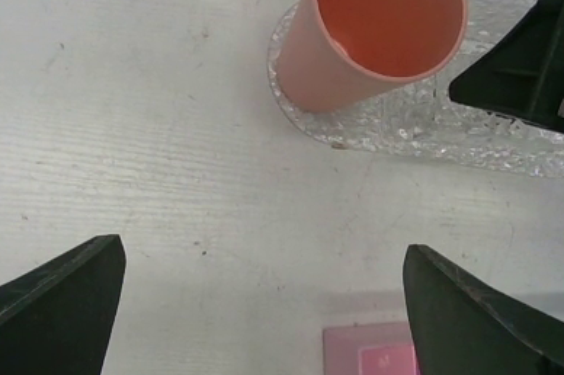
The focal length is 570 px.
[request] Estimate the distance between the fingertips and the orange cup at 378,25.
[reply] 266 millimetres.
